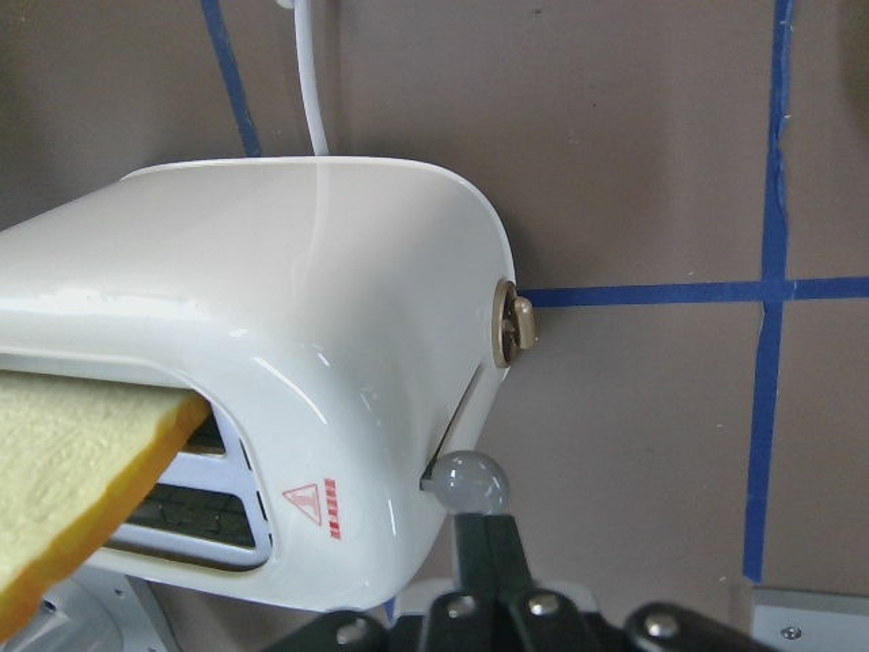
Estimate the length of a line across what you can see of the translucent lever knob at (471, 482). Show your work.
Real size ~ 2.6 cm
Endpoints: (421, 482), (507, 482)
Apparent size = 507 - 421 = 86 px
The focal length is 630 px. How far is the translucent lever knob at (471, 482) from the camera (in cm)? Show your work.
Distance from the camera = focal length * real size / apparent size = 630 * 2.6 / 86 = 19.0 cm
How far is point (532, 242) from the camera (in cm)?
30.4
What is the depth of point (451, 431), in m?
0.219
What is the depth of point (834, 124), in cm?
24.3
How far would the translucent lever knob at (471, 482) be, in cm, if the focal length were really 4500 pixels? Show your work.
Distance from the camera = focal length * real size / apparent size = 4500 * 2.6 / 86 = 136.0 cm
